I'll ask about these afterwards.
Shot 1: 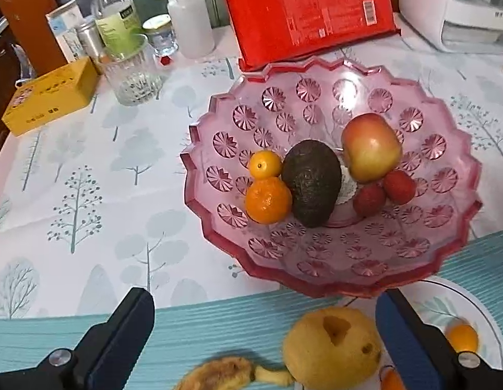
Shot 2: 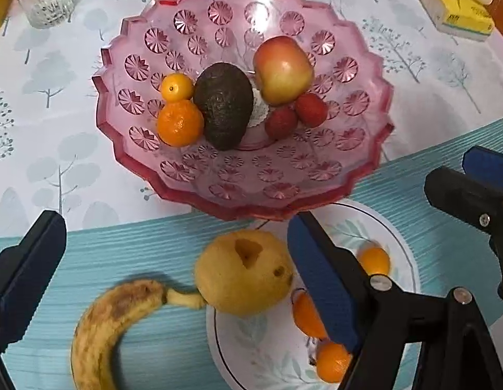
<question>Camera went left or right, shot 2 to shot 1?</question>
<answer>Left</answer>
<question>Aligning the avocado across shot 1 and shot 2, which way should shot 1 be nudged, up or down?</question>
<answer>Up</answer>
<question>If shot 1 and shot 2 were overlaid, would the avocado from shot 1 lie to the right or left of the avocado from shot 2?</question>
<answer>Right</answer>
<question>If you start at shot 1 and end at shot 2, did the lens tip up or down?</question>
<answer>Down</answer>
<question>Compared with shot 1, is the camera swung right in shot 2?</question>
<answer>Yes</answer>
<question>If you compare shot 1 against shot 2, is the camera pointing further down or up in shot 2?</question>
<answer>Down</answer>
